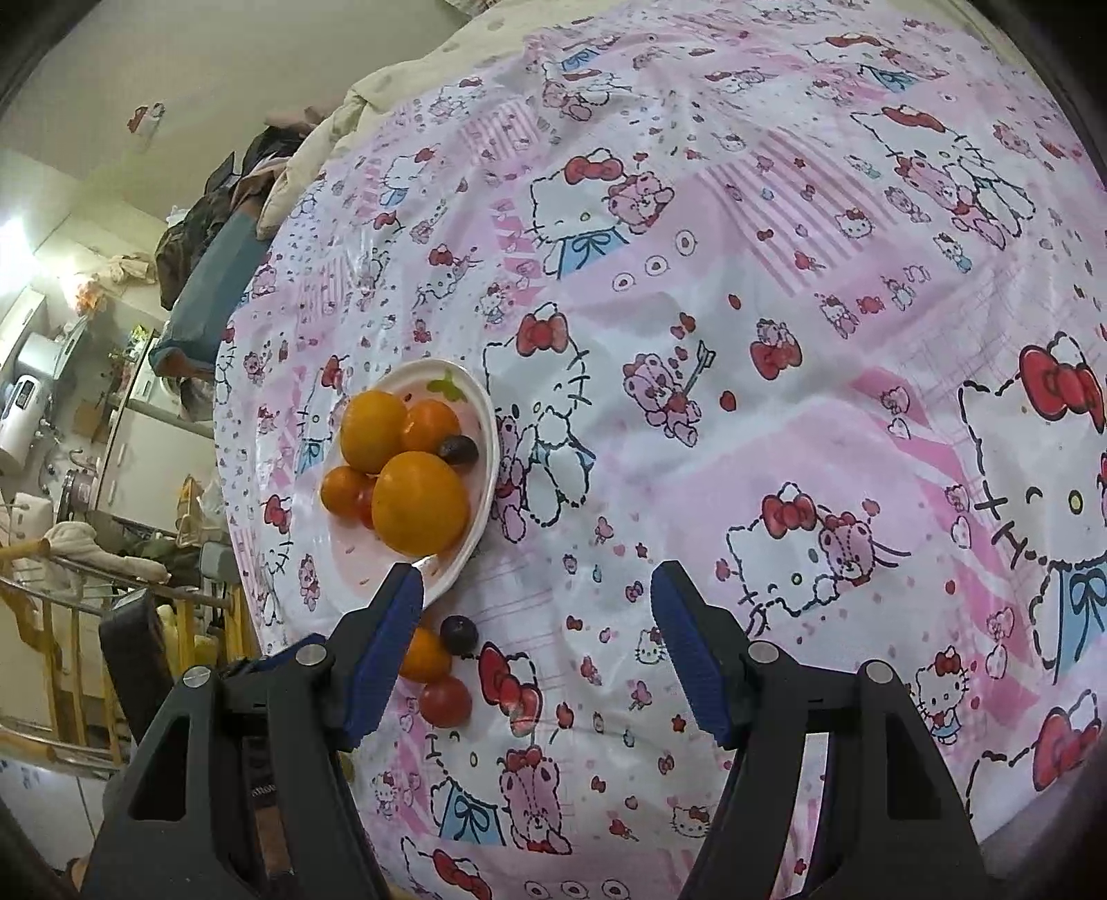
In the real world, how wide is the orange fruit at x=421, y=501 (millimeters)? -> 59
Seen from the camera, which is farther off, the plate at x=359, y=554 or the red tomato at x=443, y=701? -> plate
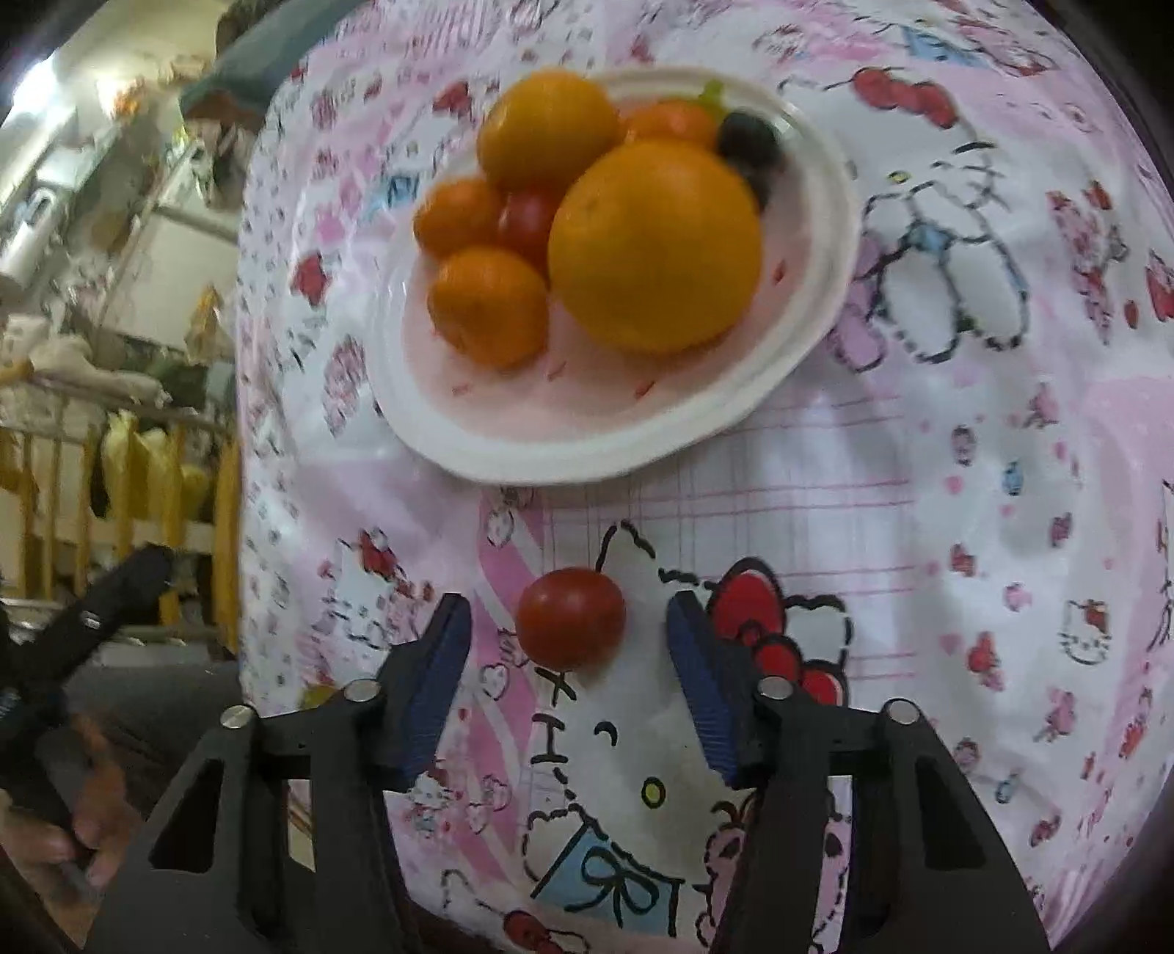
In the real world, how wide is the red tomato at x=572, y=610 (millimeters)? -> 32
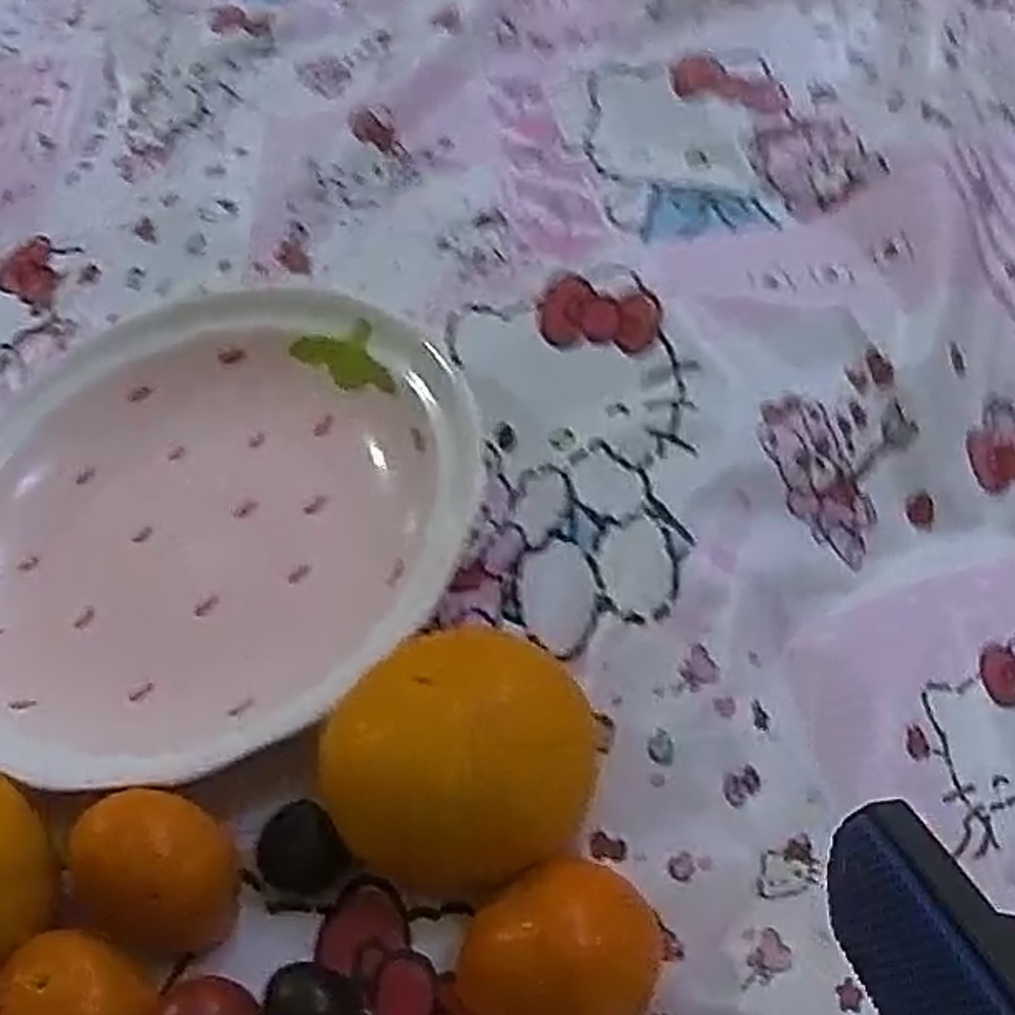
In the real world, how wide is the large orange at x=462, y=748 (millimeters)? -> 62
